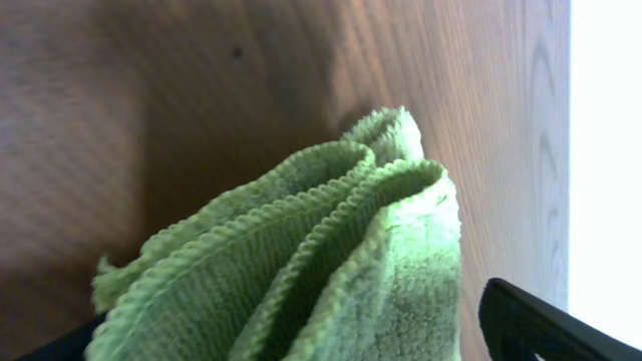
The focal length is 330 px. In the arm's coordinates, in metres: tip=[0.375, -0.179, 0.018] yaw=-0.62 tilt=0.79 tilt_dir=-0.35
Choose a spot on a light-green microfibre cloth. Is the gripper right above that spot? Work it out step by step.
Light-green microfibre cloth: at (262, 271)
Going straight down, the gripper lands at: (260, 257)
Offset right in the image ≈ -0.015 m
Offset up in the image ≈ 0.013 m (measured in the arm's xy plane; from this camera angle, the point appears below the landing spot)
Image right, in the arm's axes = (cos(yaw), sin(yaw)) = (cos(-0.62), sin(-0.62)) = (0.814, -0.581)
Image up, in the arm's axes = (-sin(yaw), cos(yaw)) = (0.581, 0.814)
Move = offset right × image right + offset up × image up = -0.015 × (0.814, -0.581) + 0.013 × (0.581, 0.814) = (-0.005, 0.019) m
Goal = tip + move = (0.375, -0.179) + (-0.005, 0.019) = (0.370, -0.160) m
Length of the move = √((-0.005)² + 0.019²) = 0.01965 m
Lined up (within 0.02 m)? 0.01965 < 0.02, so yes
